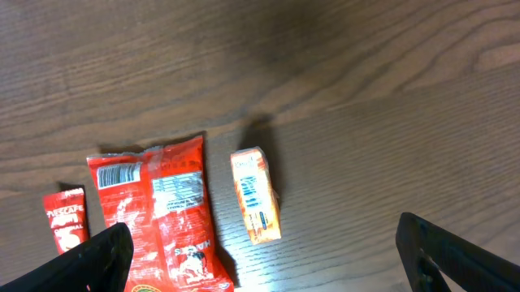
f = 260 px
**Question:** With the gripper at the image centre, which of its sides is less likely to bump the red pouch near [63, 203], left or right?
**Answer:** right

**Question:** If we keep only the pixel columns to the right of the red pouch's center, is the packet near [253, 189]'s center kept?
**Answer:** yes

